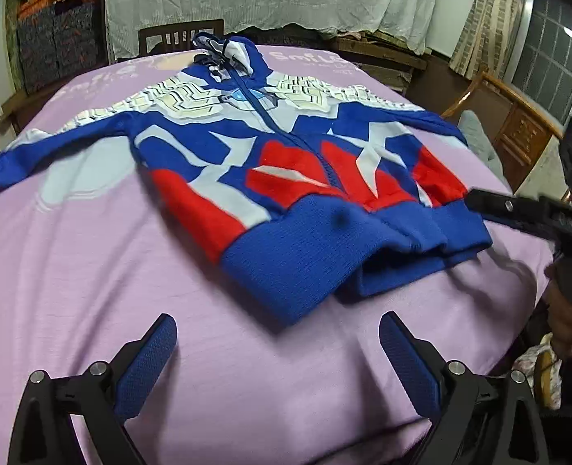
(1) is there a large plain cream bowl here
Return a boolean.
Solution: false
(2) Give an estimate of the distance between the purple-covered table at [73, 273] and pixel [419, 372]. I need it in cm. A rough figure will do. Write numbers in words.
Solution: twenty centimetres
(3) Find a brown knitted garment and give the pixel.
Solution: not in view
